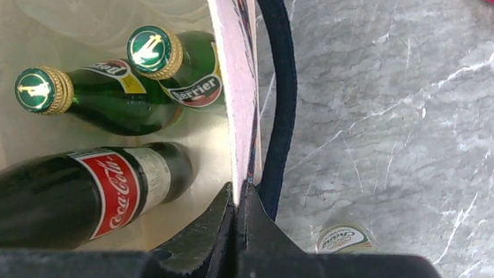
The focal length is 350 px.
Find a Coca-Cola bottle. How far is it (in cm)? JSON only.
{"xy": [61, 200], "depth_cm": 19.2}
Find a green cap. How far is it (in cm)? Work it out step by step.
Pixel: (155, 52)
Endpoints: (130, 39), (180, 66)
Size in the image = sqrt((180 - 130)^2 + (66 - 39)^2) = 57 px
Actual size ≈ 2.9 cm
Distance = focal length * actual size / size in the image = 350 * 2.9 / 57 = 17.8 cm
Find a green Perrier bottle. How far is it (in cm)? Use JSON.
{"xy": [104, 94], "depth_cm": 23.9}
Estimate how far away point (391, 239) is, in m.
0.366
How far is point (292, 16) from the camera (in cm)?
35.3
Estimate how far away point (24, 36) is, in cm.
23.0
